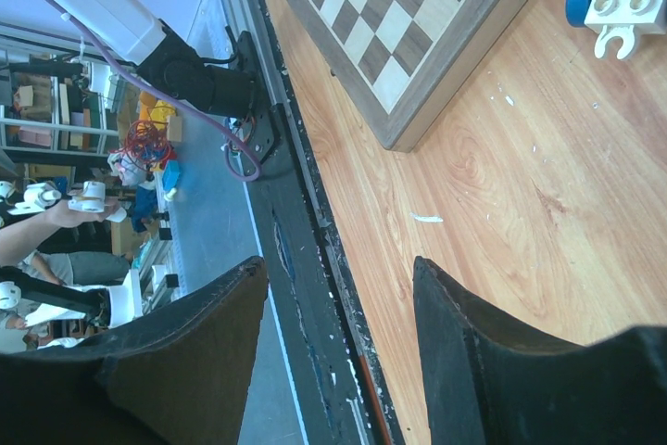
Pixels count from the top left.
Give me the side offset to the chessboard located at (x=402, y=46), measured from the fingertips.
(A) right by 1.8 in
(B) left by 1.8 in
A
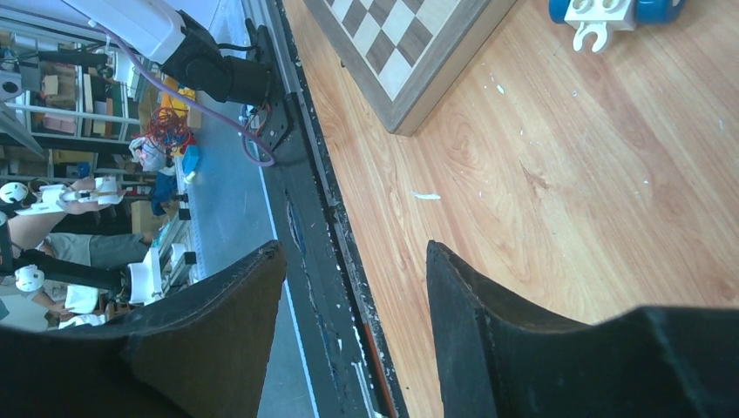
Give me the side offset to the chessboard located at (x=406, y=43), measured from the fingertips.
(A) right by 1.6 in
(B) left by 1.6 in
A
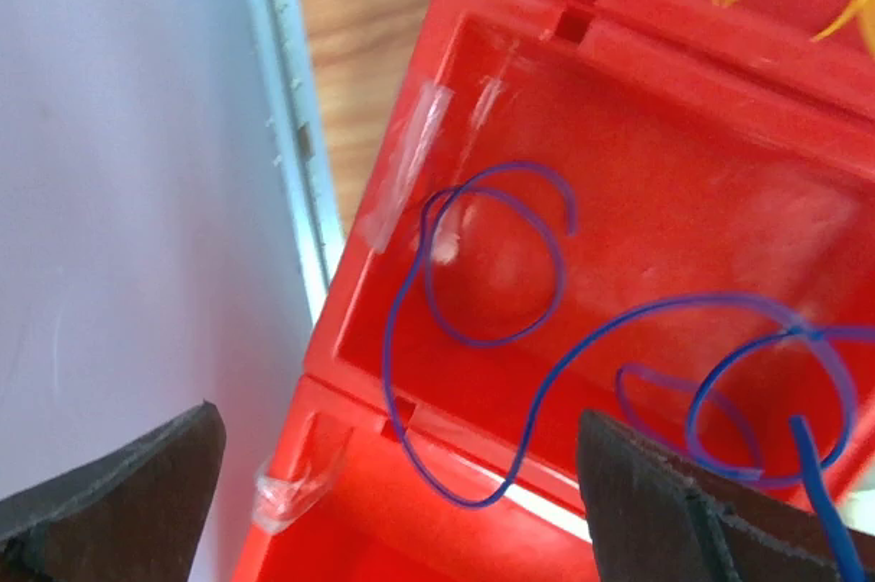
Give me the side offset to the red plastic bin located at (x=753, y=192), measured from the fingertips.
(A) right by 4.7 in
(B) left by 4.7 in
A
